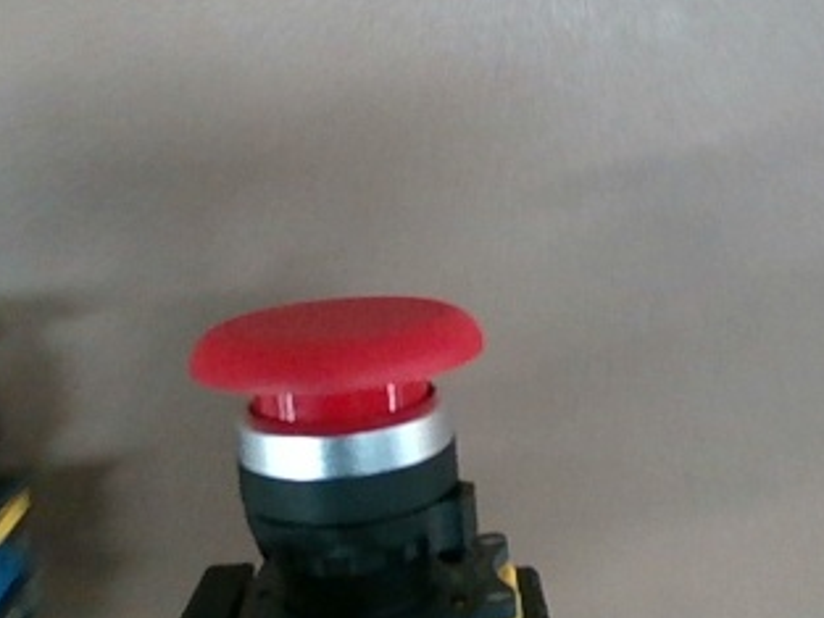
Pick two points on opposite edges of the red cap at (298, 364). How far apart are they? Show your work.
Physical span ≈ 3.8 cm
Endpoints: (190, 364), (462, 364)
Apparent span = 462 - 190 = 272 px
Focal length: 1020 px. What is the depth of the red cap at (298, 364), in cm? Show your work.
Depth = focal length * physical span / apparent span = 1020 * 3.8 / 272 = 14.2 cm
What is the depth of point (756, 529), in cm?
23.0
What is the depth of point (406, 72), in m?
0.209
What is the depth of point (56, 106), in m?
0.210
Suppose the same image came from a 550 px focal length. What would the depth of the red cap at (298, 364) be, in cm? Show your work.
Depth = focal length * physical span / apparent span = 550 * 3.8 / 272 = 7.7 cm
